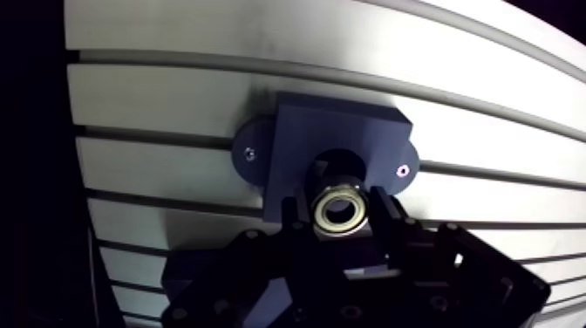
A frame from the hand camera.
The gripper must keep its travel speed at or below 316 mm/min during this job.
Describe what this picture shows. A dark gripper holds a shiny metal ring that looks like a bearing in front of a dark blue block with a round hole, set against a pale grooved surface.
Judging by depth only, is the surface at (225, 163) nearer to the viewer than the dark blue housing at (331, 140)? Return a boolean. False
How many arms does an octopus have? An octopus has eight arms.
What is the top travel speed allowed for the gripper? The top travel speed allowed is 316 mm/min.
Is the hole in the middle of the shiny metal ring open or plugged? The hole in the middle of the ring looks open.
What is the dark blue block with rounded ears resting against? It is resting against a pale surface with long parallel grooves.
